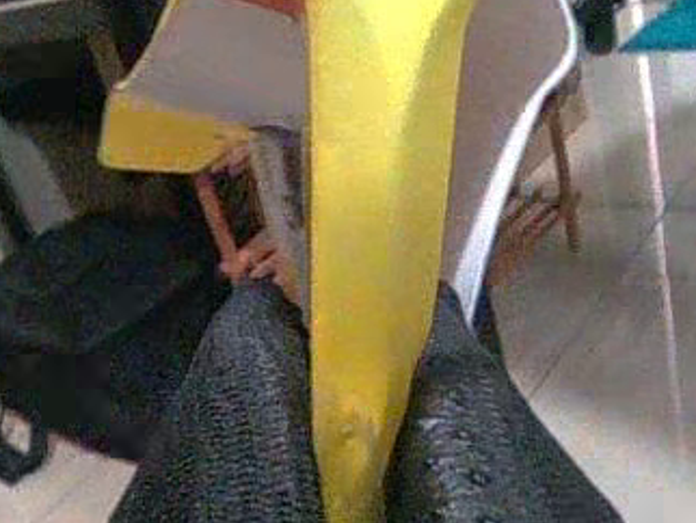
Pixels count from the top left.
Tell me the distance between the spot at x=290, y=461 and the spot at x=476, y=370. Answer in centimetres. The distance from the spot at x=290, y=461 to the spot at x=476, y=370 is 1.9 centimetres.
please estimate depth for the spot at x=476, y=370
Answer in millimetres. The estimated depth of the spot at x=476, y=370 from the camera is 73 millimetres.
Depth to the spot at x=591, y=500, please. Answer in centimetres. Relative to the camera, the spot at x=591, y=500 sits at a depth of 6.6 centimetres.
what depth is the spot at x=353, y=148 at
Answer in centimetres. Along the camera's viewing axis, the spot at x=353, y=148 is 6.8 centimetres out.
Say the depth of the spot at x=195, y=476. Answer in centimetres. Measured from the camera, the spot at x=195, y=476 is 6.3 centimetres away.
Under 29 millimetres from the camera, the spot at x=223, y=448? No
